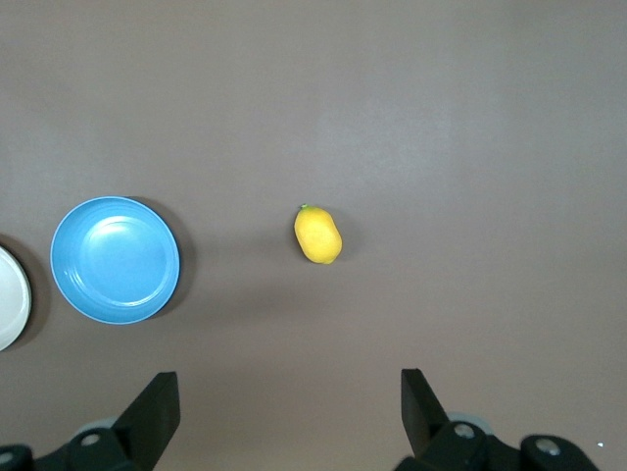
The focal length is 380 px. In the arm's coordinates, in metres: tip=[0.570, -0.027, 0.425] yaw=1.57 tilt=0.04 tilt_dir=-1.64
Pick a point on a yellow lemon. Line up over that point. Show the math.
Yellow lemon: at (317, 234)
Where the gripper would land: (315, 249)
Gap right in the picture ≈ 0.004 m
Gap up in the picture ≈ 0.022 m
Picture right, in the arm's axes = (cos(yaw), sin(yaw)) = (cos(1.57), sin(1.57)) = (0.001, 1.000)
Picture up, in the arm's axes = (-sin(yaw), cos(yaw)) = (-1.000, 0.001)
Move = gap right · picture right + gap up · picture up = 0.004 · (0.001, 1.000) + 0.022 · (-1.000, 0.001) = (-0.022, 0.004) m
Goal = tip + move = (0.570, -0.027) + (-0.022, 0.004) = (0.548, -0.023) m
Distance to move = √((-0.022)² + 0.004²) = 0.022 m
Lined up before the move (within 0.02 m)? 0.022 ≥ 0.02, so no
